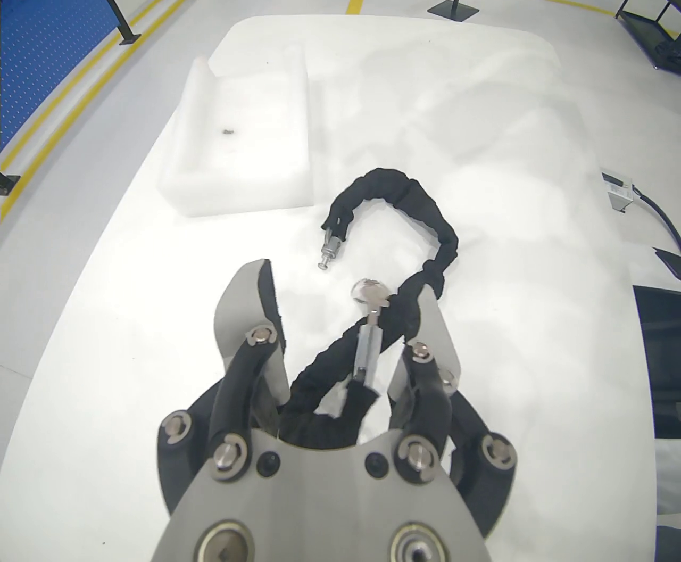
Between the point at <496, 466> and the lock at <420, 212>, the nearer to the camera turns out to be the point at <496, 466>.
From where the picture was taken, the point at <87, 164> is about 128.1 cm away.
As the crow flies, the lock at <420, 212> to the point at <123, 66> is 257.7 cm.
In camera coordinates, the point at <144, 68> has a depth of 161.8 cm.
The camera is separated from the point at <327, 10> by 173.4 cm.
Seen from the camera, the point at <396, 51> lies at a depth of 39.9 cm.
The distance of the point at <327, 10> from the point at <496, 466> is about 265.9 cm.
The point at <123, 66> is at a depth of 166.3 cm.
